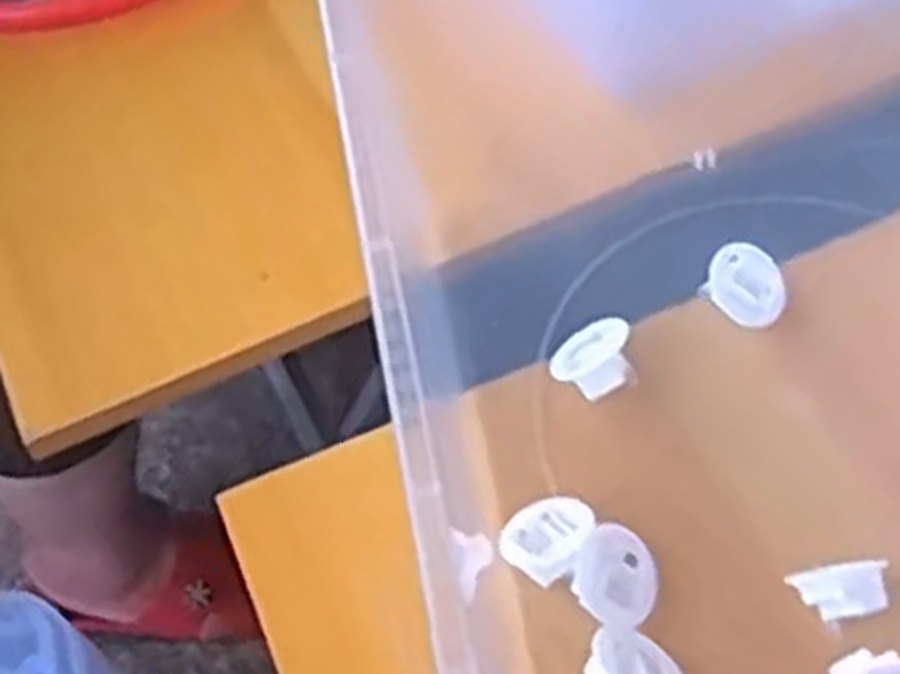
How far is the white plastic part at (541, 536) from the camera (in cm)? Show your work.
Edge pixels: (577, 498), (522, 572)
True size ≈ 3.1 cm
Size in the image = √((577 − 522)² + (572 − 498)²) = 92 px
Focal length ≈ 1270 px
Distance = focal length × true size / size in the image = 1270 × 3.1 / 92 = 42.8 cm
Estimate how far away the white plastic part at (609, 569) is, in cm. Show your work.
Edge pixels: (615, 523), (616, 628)
True size ≈ 3.4 cm
Size in the image = √((616 − 615)² + (628 − 523)²) = 105 px
Distance = focal length × true size / size in the image = 1270 × 3.4 / 105 = 41.1 cm
